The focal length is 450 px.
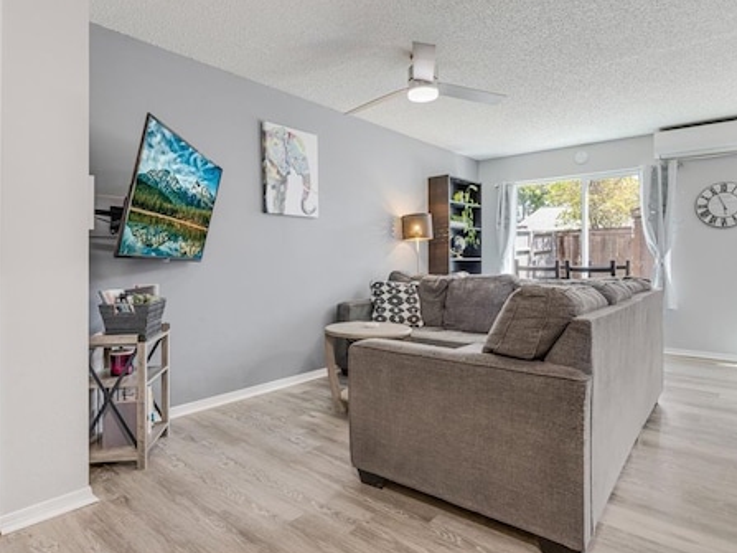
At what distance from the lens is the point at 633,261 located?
18.0 feet

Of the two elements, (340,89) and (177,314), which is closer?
(177,314)

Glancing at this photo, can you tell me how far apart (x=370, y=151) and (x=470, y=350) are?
3.29m

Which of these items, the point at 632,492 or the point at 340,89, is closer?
the point at 632,492

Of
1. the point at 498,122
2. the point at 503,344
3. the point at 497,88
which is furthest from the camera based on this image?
the point at 498,122

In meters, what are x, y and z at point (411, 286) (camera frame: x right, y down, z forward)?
(0.41, 0.09, 4.36)

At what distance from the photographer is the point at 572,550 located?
1596mm

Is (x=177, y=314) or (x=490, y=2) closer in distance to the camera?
(x=490, y=2)

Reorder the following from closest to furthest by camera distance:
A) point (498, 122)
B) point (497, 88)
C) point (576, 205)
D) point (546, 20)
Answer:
point (546, 20), point (497, 88), point (498, 122), point (576, 205)

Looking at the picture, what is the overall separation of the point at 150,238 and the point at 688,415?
369 cm

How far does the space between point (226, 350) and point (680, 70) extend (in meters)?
4.04

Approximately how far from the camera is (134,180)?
2287 mm

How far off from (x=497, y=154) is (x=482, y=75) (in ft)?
9.68

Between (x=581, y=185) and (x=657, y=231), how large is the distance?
1.07 meters

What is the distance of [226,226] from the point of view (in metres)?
3.37

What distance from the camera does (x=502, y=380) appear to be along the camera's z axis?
1705 mm

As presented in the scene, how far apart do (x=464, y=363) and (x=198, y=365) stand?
214cm

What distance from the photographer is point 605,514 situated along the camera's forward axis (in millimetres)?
1934

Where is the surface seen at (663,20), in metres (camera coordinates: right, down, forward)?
(1.76, -1.53, 2.64)

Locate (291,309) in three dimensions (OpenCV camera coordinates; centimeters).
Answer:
(-68, 28, 390)

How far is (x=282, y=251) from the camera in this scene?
3.81 metres

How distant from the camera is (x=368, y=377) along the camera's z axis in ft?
6.80

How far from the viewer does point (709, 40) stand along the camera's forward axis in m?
2.90
